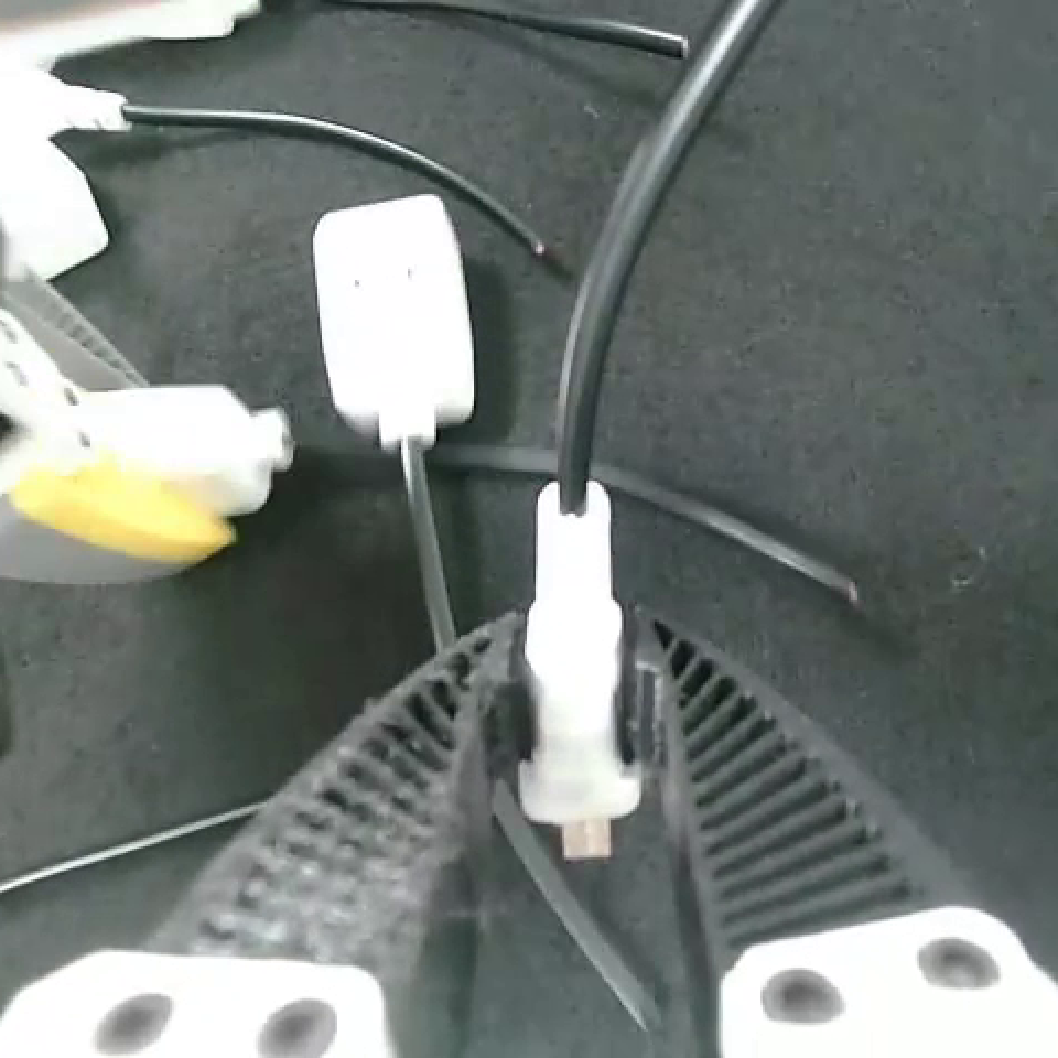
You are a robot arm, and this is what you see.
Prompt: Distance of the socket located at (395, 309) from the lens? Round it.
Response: 22 cm

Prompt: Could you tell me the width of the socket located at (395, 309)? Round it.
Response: 3 cm

